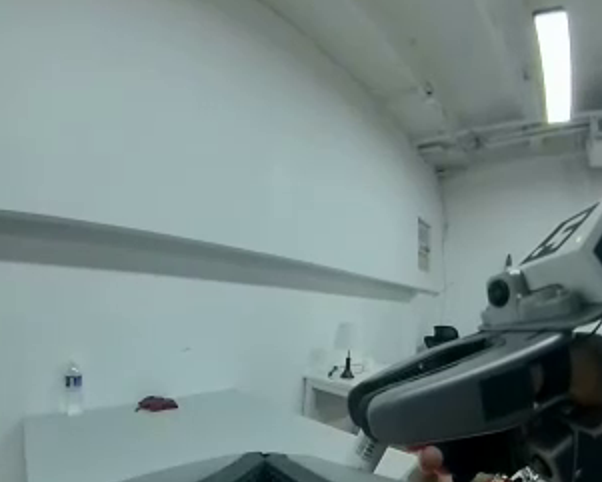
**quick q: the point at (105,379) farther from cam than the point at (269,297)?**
no

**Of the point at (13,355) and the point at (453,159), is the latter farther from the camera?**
yes

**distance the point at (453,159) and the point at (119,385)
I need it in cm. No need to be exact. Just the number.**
345

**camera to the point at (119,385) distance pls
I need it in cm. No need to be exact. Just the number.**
88

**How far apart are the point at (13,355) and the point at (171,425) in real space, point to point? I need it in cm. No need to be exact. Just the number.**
57

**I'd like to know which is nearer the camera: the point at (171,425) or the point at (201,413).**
point at (171,425)

